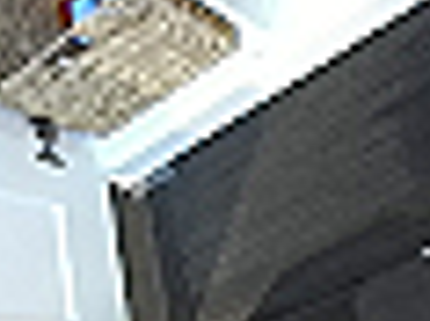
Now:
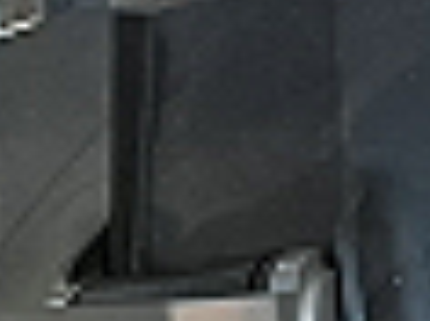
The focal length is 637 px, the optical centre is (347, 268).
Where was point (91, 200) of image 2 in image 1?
out of view
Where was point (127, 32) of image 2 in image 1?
out of view
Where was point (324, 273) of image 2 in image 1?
out of view
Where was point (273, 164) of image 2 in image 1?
out of view
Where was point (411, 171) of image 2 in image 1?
out of view
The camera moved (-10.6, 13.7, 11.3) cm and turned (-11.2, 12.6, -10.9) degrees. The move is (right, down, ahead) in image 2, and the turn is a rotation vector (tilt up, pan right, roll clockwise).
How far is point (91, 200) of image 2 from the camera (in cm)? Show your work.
Same point in image 1: out of view, so can't triangulate
Estimated depth ≈ 49.4 cm
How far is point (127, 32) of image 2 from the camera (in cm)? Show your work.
Same point in image 1: out of view, so can't triangulate
Estimated depth ≈ 52.7 cm
